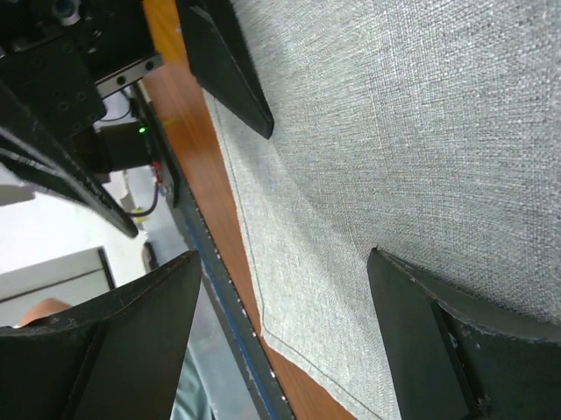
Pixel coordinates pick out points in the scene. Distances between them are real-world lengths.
The spot at pixel x=259, y=207 lies at a distance from the spot at pixel x=144, y=338 of about 6 inches.
From the viewpoint of this photo, the spot at pixel x=460, y=83 is 4 inches away.
The spot at pixel x=259, y=207 appears at a camera distance of 9 inches.
When the spot at pixel x=144, y=338 and the spot at pixel x=313, y=33 are compared by camera distance, the farther is the spot at pixel x=313, y=33.
The spot at pixel x=14, y=375 appears at a camera distance of 2 inches.
